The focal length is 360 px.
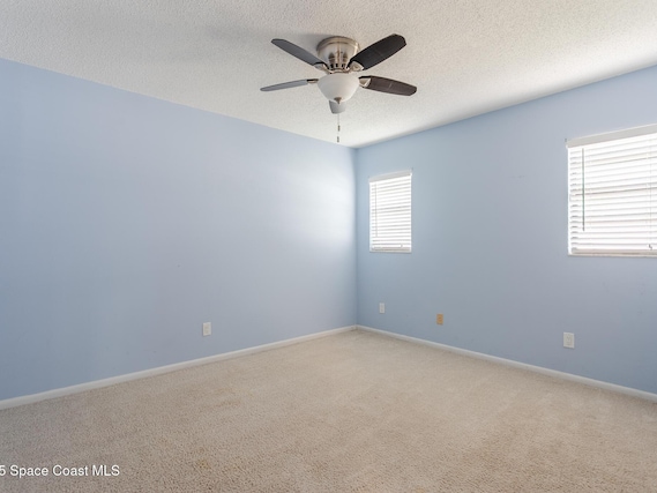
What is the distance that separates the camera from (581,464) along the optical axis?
1841 millimetres

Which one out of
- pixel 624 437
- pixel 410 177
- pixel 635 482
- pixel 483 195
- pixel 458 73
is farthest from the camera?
pixel 410 177

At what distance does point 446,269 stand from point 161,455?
3.01 metres

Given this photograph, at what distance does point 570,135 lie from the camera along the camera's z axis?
9.67ft

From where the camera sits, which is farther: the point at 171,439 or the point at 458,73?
the point at 458,73

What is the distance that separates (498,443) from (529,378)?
123cm

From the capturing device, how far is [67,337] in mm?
2752

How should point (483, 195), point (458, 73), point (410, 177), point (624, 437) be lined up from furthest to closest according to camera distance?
point (410, 177) > point (483, 195) > point (458, 73) > point (624, 437)

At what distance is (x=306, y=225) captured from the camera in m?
4.32

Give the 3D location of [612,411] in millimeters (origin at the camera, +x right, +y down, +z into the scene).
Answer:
(1908, 1108, 2404)

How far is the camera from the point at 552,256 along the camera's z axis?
3071 millimetres

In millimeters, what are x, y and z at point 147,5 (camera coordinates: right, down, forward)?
(-966, -1288, 1940)

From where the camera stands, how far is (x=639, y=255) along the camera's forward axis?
2.63 metres

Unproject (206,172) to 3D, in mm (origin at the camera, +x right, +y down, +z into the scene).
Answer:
(-1183, -716, 3514)

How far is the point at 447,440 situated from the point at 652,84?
9.38 feet

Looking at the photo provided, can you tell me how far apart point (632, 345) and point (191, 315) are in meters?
3.62

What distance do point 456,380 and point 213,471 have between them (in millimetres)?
2017

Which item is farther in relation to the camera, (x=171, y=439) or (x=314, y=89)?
(x=314, y=89)

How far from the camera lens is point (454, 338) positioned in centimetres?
378

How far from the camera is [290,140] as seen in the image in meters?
4.17

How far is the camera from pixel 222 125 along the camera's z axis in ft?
11.9

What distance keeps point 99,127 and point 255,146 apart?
1.43 meters

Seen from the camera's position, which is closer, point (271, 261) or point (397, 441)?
point (397, 441)
